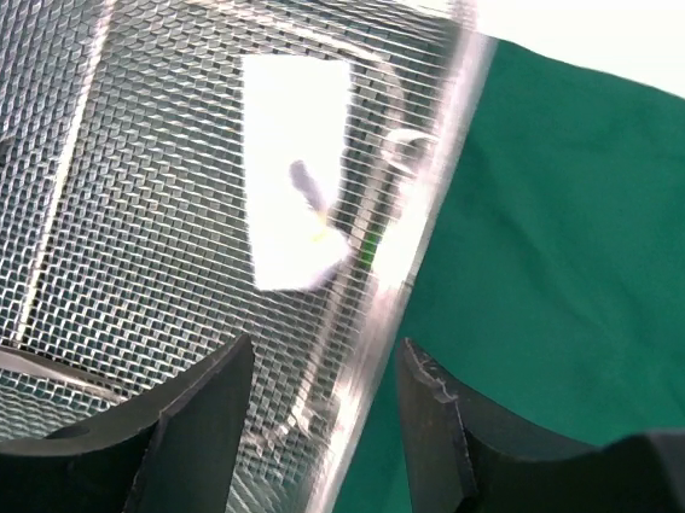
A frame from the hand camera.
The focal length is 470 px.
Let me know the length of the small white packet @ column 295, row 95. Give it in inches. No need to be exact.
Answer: 5 in
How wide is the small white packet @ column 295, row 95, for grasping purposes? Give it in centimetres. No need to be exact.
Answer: 5 cm
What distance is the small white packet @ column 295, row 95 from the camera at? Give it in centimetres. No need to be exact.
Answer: 23 cm
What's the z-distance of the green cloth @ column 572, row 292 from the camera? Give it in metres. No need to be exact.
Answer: 0.24 m
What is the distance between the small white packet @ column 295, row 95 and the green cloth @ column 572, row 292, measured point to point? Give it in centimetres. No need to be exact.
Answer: 17 cm
